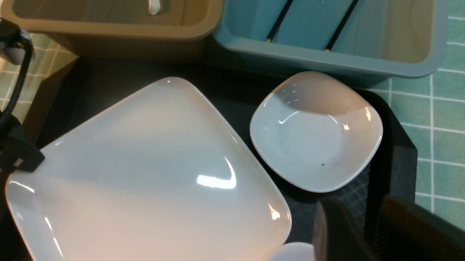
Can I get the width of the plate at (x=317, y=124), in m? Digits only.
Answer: 0.125
